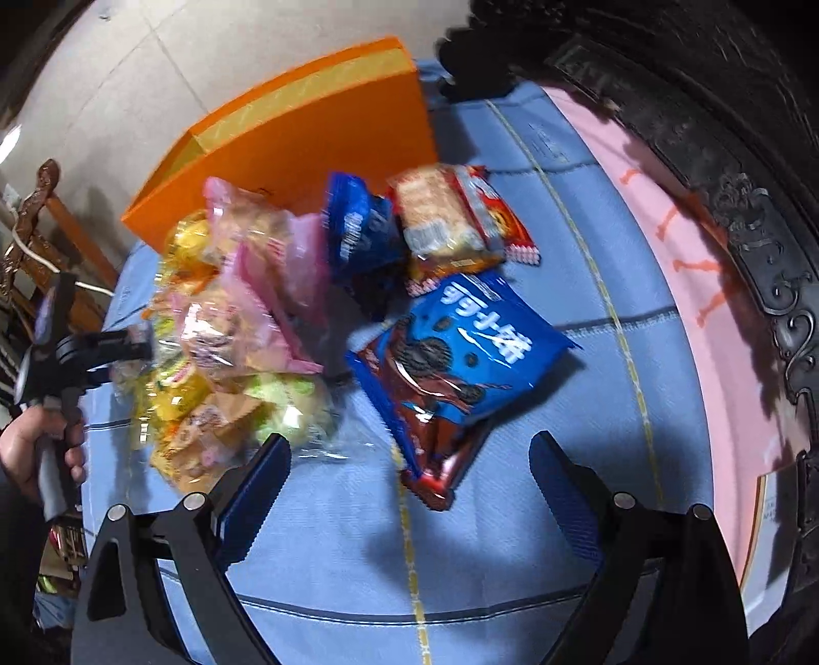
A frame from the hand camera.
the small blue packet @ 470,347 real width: 4 inches
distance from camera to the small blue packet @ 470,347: 6 inches
